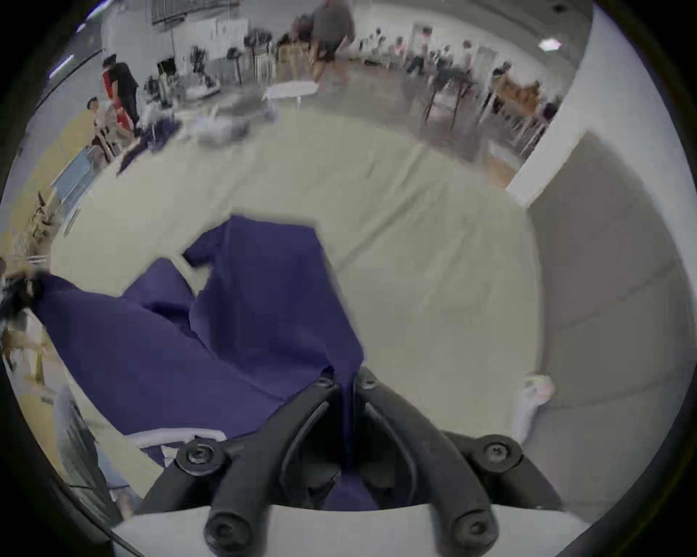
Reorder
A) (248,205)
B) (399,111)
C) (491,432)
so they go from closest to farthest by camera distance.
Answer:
(491,432) → (248,205) → (399,111)

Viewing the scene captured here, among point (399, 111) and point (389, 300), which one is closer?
point (389, 300)

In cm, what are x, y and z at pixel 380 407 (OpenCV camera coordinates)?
(1.2, 5.0, 7.0)

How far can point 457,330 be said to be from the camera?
0.956ft

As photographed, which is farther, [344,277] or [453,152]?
[453,152]

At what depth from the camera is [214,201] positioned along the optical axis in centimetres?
35.5

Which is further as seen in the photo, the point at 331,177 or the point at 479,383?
the point at 331,177

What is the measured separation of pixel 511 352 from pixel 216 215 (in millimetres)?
609

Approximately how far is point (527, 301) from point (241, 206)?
618 millimetres

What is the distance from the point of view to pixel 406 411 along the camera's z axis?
6.6 centimetres

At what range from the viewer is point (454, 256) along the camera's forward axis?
351 millimetres

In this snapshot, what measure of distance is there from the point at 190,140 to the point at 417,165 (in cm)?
77.5

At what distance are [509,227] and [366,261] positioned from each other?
41.2cm

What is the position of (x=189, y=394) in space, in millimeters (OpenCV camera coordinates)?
(-212, 153, 192)

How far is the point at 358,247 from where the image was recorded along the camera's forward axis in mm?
335

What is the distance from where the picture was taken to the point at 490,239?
1.270 feet

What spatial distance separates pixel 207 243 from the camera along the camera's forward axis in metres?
0.281

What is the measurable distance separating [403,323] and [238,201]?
38.0cm

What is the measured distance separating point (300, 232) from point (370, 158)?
30.2 centimetres

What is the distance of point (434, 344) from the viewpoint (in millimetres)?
279

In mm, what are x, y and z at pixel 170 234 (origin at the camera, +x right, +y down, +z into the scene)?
(-363, -91, 312)

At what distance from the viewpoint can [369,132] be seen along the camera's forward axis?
535 mm

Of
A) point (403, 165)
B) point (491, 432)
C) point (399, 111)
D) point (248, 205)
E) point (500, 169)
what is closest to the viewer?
point (491, 432)
